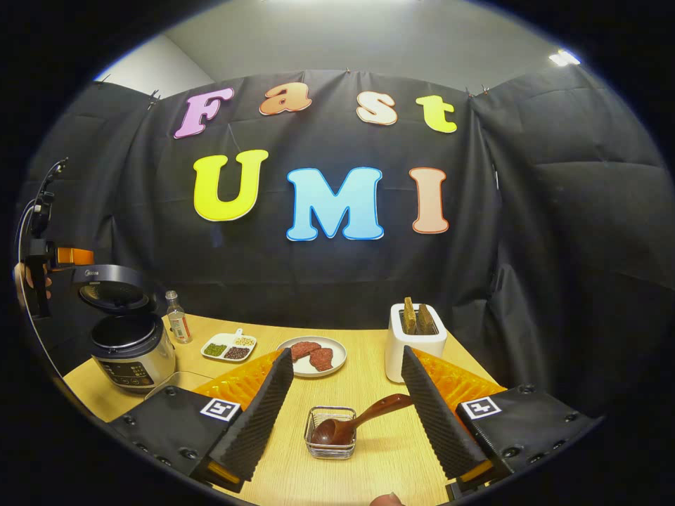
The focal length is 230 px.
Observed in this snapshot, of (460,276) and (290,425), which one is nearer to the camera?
(290,425)

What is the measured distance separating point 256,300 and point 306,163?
0.643 metres

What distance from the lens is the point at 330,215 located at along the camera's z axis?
0.838 meters

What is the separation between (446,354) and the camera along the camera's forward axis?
539 millimetres

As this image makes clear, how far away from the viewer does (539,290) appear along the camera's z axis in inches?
22.28

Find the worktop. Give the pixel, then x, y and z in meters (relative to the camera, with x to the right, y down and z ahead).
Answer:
[373, 394], at (0.078, 0.362, 0.414)

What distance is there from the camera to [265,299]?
0.852 metres

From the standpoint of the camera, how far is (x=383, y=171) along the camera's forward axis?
846 mm

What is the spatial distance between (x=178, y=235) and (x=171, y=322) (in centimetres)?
42.8

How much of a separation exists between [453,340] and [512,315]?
0.330 m

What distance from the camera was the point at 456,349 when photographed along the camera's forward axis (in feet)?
1.820

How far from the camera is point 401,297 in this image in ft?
2.930

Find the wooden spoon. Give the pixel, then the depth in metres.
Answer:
(356, 421), 0.218 metres

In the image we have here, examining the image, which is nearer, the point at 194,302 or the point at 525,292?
the point at 525,292

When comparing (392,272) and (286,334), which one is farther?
(392,272)

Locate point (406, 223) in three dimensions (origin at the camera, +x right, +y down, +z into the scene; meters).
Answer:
(0.271, -0.132, 0.866)

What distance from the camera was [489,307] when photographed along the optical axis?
2.604 feet

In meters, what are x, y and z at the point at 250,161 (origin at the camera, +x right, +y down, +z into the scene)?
(-0.344, -0.409, 0.781)

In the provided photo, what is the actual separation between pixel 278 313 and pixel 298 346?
0.279m
